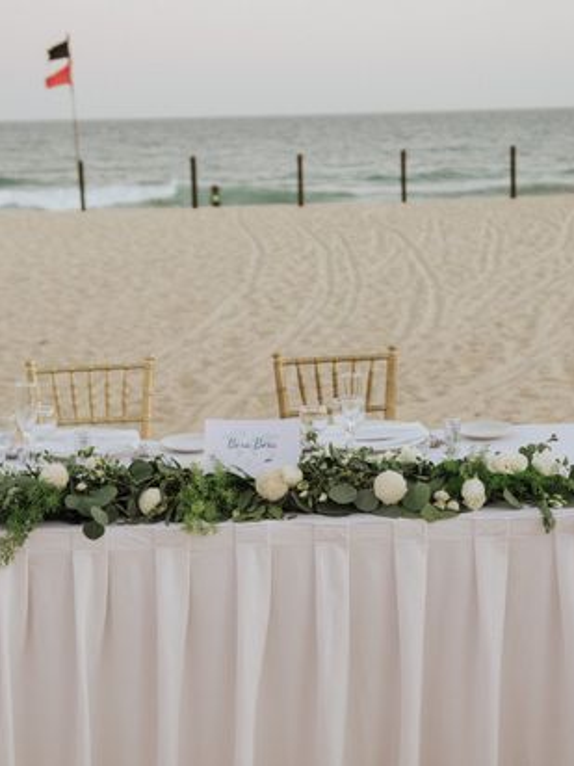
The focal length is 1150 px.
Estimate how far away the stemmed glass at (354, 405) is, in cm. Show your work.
Edges: (353, 370), (352, 440)
Real span: about 18.7 cm
Span in pixels = sqrt((353 - 352)^2 + (440 - 370)^2) = 70 px
Depth = focal length * real span / span in pixels = 1150 * 18.7 / 70 = 307.2 cm
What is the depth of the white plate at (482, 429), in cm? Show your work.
Edges: (458, 430), (510, 430)
Real span: about 14.7 cm
Span in pixels = 510 - 458 = 52 px
Depth = focal length * real span / span in pixels = 1150 * 14.7 / 52 = 325.1 cm
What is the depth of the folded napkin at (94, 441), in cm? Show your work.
Edges: (35, 442), (141, 441)
Real span: about 29.7 cm
Span in pixels = sqrt((141 - 35)^2 + (442 - 441)^2) = 106 px
Depth = focal length * real span / span in pixels = 1150 * 29.7 / 106 = 322.2 cm
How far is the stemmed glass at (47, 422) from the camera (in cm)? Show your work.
Edges: (44, 401), (44, 443)
Real span: about 11.4 cm
Span in pixels = 443 - 401 = 42 px
Depth = focal length * real span / span in pixels = 1150 * 11.4 / 42 = 312.1 cm
